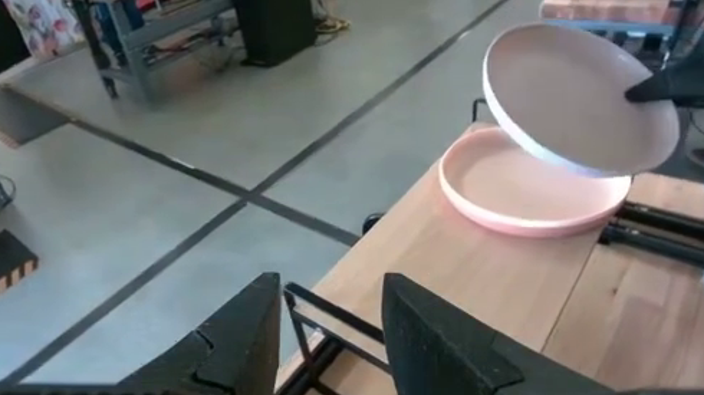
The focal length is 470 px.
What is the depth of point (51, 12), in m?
4.874
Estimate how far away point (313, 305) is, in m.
0.415
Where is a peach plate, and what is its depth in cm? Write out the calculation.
Location: (513, 193)
Endpoints: (441, 158), (605, 220)
Size in pixels = √((605 − 441)² + (220 − 158)²) = 175 px
Real size ≈ 18.1 cm
Depth = focal length × real size / size in pixels = 470 × 18.1 / 175 = 48.6 cm
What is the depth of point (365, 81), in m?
3.331
